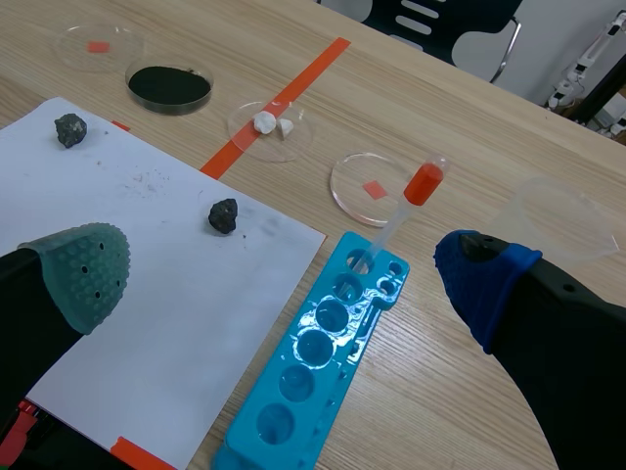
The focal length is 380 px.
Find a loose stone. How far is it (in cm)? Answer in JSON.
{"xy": [68, 128], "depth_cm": 33.2}
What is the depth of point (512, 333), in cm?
8.8
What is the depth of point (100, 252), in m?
0.095
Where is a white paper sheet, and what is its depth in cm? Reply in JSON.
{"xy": [148, 255], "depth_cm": 30.2}
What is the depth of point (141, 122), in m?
0.377
